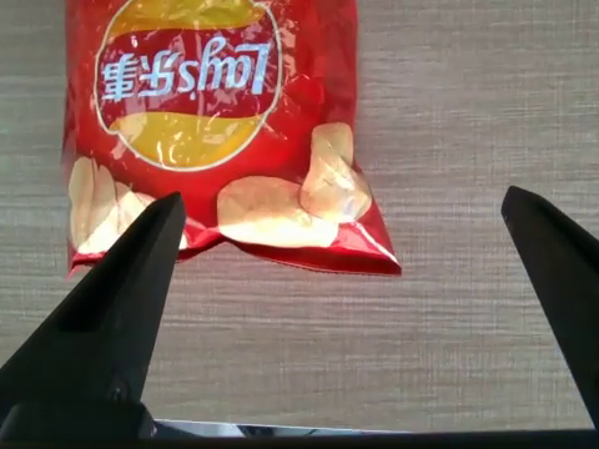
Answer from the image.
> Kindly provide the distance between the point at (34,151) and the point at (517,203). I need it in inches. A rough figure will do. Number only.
10
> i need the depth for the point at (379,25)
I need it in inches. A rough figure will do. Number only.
9
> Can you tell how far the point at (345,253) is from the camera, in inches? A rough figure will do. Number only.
7
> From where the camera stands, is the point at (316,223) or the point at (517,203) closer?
point at (517,203)
